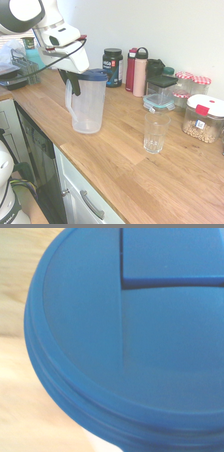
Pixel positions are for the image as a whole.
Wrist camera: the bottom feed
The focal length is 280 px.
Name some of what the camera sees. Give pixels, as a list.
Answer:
- blue lid [151,349]

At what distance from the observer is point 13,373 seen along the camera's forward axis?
0.347 metres

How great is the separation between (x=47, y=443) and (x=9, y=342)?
13.2cm

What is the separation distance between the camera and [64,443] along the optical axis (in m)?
0.327

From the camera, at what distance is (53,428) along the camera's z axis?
0.330m

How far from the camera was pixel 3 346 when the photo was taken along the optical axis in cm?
35.7

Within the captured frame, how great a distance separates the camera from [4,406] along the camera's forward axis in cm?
33.3

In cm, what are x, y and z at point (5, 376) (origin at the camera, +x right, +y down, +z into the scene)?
(-12.8, 4.4, 34.5)

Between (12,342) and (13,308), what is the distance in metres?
0.048

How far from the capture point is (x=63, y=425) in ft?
1.088

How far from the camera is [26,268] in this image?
15.65 inches

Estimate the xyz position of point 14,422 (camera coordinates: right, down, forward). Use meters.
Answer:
(-0.111, 0.095, 0.330)

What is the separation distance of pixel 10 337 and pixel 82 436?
15.2 cm

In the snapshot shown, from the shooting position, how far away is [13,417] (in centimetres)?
33.1

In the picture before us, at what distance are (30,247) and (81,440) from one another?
27.2 cm
